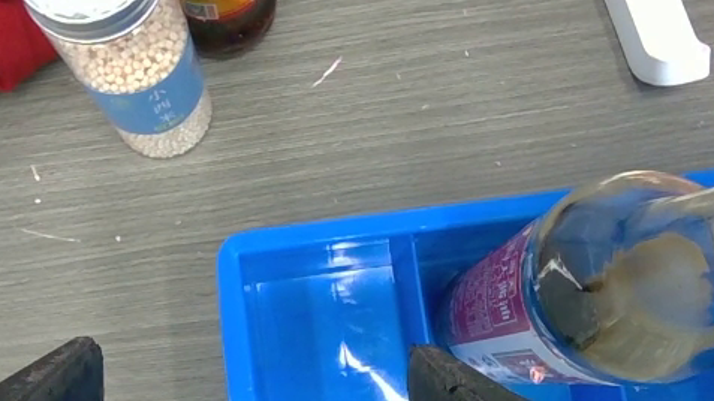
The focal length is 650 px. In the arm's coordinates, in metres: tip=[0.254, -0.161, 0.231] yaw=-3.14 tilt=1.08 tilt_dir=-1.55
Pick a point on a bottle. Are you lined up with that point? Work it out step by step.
Bottle: at (626, 289)
Going straight down, the gripper lands at: (274, 392)
Offset right in the image: about 0.099 m
Offset up in the image: about 0.020 m
Image right, in the arm's axes = (cos(yaw), sin(yaw)) = (cos(-3.14), sin(-3.14)) = (-1.000, -0.002)
Image up, in the arm's axes = (-sin(yaw), cos(yaw)) = (0.002, -1.000)
Move = offset right * image right + offset up * image up = 0.099 * (-1.000, -0.002) + 0.020 * (0.002, -1.000) = (-0.099, -0.020) m
Goal = tip + move = (0.254, -0.161) + (-0.099, -0.020) = (0.155, -0.181) m
Length of the move = sqrt((-0.099)^2 + (-0.020)^2) = 0.101 m
Lined up (within 0.02 m)? 0.101 >= 0.02, so no
